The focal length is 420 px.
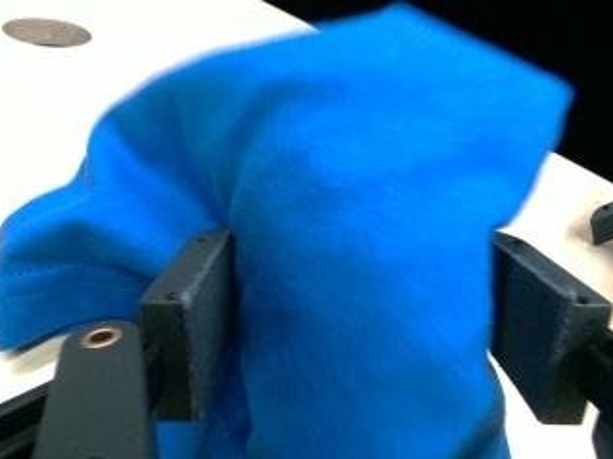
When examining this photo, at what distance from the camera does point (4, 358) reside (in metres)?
0.116

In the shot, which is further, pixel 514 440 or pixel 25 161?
pixel 25 161

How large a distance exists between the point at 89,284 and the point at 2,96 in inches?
6.40

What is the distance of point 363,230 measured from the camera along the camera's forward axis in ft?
0.245

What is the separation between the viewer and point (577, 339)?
2.52 inches

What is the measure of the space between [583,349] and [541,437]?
0.328 feet

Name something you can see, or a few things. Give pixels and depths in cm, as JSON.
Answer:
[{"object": "cloth", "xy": [341, 238], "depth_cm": 7.6}]

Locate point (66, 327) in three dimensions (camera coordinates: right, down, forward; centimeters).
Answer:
(-6.6, 2.7, 11.4)

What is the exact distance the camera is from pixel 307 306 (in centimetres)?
7.8

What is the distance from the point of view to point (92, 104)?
22.4cm

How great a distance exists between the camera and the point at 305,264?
78 millimetres

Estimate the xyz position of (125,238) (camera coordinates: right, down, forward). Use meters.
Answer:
(-0.043, 0.002, 0.099)

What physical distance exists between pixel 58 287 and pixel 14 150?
112mm

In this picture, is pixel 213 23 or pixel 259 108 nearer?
pixel 259 108

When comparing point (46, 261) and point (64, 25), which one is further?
point (64, 25)

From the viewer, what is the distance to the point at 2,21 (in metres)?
0.272

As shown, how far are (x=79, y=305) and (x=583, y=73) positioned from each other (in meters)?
1.120

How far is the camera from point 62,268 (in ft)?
0.348
